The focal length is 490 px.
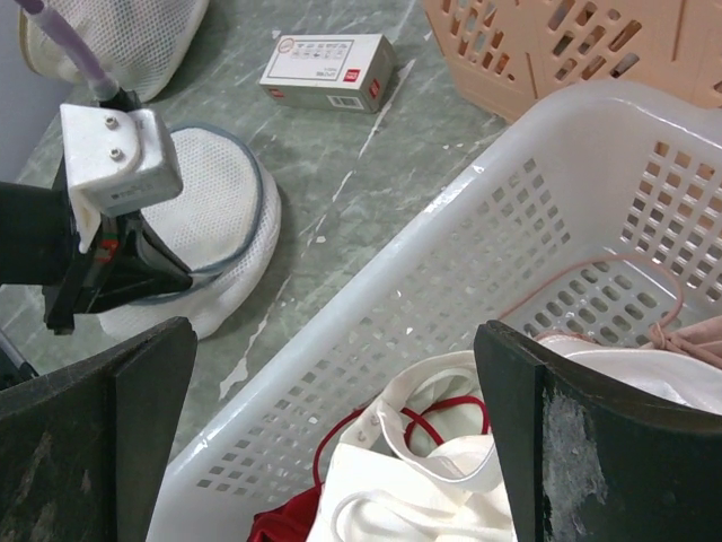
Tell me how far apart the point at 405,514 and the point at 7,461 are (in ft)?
0.58

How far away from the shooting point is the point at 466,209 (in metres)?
0.24

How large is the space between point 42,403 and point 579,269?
287mm

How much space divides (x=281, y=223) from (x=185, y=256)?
0.10 meters

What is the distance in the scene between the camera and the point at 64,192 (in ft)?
0.87

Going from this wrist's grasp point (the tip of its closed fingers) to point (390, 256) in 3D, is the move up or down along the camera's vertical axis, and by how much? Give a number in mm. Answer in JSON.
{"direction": "up", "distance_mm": 25}

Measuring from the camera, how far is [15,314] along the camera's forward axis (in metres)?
0.55

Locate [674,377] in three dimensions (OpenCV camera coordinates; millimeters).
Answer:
(115, 39, 180)

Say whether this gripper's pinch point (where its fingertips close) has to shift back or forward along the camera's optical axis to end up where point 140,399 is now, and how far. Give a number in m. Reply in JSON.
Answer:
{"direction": "back", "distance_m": 0.039}

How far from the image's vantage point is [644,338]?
27.1 centimetres

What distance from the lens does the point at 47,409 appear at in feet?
0.26

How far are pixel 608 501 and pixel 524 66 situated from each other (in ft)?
0.88

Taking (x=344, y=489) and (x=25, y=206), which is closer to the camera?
(x=344, y=489)

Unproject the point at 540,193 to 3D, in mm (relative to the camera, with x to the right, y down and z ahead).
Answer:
(94, -40, 256)

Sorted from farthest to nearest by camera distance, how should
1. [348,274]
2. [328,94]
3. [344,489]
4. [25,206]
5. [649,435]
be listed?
[328,94] → [348,274] → [25,206] → [344,489] → [649,435]

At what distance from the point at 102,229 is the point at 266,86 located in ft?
0.82

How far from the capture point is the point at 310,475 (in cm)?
29.3

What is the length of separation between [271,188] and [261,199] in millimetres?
13

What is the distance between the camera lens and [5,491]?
68 millimetres

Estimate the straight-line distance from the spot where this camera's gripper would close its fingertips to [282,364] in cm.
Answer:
10.8

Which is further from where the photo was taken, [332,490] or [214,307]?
[214,307]

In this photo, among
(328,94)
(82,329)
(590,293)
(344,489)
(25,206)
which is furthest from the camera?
(82,329)

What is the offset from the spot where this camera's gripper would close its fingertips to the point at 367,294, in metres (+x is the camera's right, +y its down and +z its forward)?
(0.011, -0.007, 0.094)

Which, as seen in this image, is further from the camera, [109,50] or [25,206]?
[109,50]

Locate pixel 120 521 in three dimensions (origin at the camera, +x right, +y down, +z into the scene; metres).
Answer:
(-0.050, 0.052, 0.101)

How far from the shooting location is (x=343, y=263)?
1.250 ft

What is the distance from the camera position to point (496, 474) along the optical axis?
0.19m
